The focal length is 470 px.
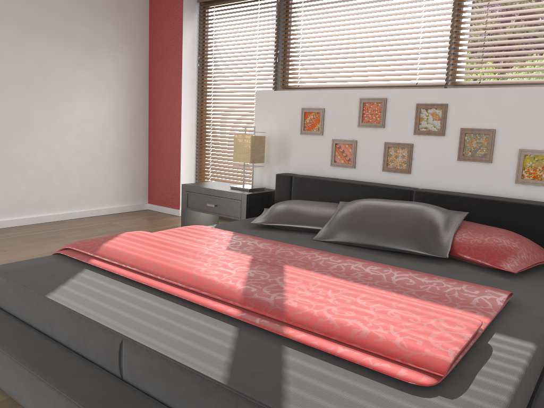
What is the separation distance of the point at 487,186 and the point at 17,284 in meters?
2.52

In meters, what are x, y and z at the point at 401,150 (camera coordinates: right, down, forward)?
(0.87, -0.36, 3.14)

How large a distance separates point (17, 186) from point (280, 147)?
221 cm

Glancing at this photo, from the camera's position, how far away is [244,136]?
358cm

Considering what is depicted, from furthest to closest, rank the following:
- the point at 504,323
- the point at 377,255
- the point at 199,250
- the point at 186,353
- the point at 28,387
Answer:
1. the point at 377,255
2. the point at 199,250
3. the point at 504,323
4. the point at 28,387
5. the point at 186,353

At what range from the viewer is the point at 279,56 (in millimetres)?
4047

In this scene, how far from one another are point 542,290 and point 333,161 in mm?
1819

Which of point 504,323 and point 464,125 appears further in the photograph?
point 464,125

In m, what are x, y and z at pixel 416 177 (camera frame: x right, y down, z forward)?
(0.95, -0.17, 3.10)

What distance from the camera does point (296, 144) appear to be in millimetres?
3657

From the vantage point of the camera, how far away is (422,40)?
3.33m

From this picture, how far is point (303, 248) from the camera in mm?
2215

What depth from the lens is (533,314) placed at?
1.62 metres

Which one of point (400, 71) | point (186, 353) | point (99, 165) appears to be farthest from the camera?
point (99, 165)

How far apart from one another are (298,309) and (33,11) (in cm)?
365

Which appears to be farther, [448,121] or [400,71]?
[400,71]

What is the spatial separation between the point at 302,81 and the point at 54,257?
255 centimetres

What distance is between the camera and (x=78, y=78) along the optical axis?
4.20m

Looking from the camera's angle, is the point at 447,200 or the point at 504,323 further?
the point at 447,200

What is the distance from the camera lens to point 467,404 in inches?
41.7

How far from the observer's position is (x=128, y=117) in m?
4.67

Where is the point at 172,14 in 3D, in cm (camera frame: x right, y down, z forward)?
(-95, -181, 450)

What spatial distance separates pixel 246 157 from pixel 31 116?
1.88 m
